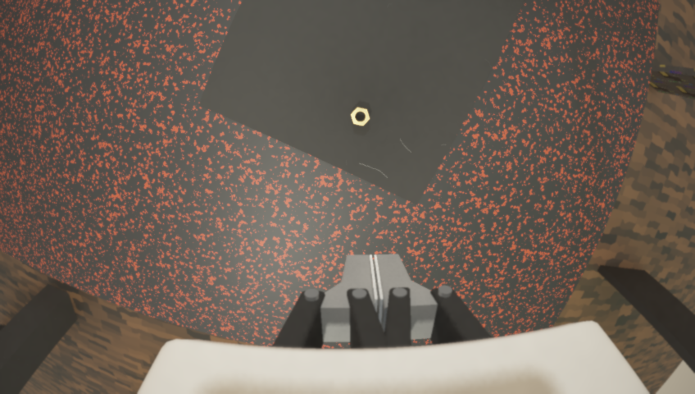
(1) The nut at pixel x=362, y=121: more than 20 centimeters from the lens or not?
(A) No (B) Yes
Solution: (B) Yes
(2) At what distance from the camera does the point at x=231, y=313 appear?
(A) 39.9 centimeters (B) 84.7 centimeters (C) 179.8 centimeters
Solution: (A) 39.9 centimeters
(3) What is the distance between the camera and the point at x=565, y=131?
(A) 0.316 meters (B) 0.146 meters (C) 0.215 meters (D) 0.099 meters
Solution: (A) 0.316 meters
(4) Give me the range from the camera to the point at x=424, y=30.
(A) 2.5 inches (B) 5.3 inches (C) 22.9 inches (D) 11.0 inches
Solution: (D) 11.0 inches
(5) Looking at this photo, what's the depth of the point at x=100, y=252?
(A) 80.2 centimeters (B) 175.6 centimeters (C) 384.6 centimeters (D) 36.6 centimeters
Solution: (D) 36.6 centimeters
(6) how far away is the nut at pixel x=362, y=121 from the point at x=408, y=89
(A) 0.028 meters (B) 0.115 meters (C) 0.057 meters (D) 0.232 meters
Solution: (C) 0.057 meters
